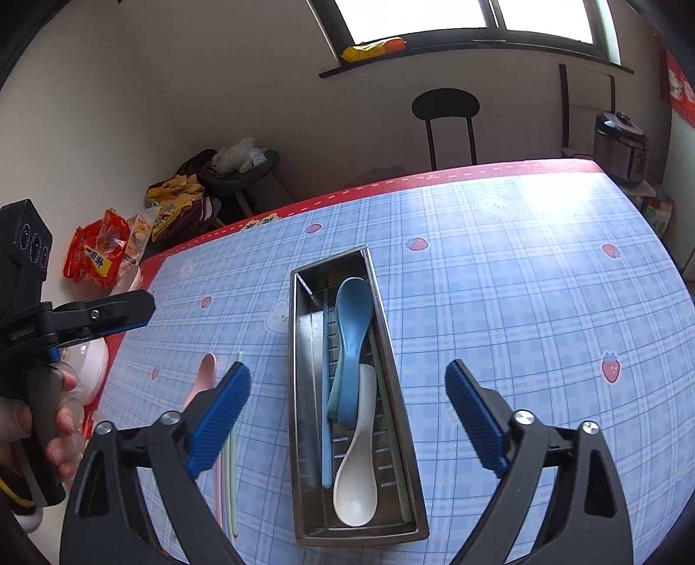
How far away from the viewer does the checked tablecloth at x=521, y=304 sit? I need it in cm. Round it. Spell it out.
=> twenty-three centimetres
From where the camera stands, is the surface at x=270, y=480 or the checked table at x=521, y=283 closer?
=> the surface at x=270, y=480
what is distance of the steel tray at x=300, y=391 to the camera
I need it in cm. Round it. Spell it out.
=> twenty-two centimetres
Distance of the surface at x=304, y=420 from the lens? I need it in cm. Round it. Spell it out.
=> twenty-one centimetres
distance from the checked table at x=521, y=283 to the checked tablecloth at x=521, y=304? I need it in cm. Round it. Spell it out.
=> three centimetres
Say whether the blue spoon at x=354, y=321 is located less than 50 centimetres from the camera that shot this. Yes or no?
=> yes
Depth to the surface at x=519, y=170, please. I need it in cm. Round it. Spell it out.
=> thirty-five centimetres
